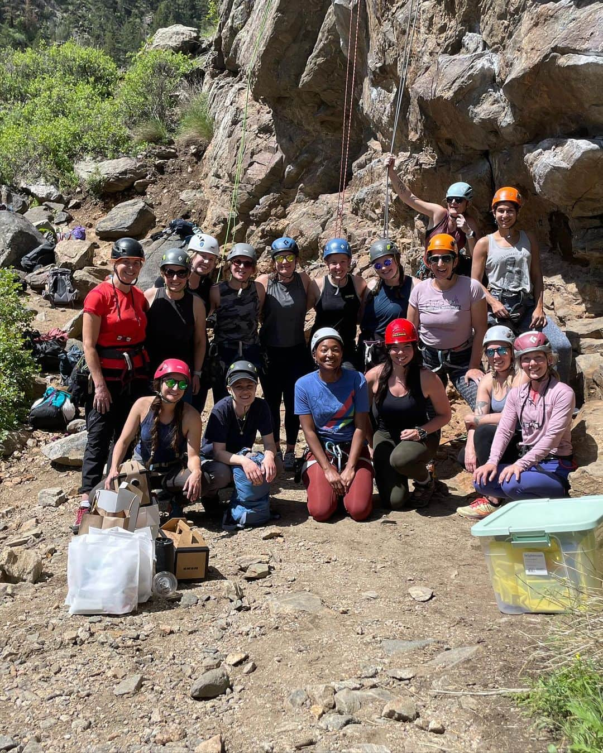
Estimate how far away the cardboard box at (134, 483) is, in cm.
463.7
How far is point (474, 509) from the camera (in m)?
5.594
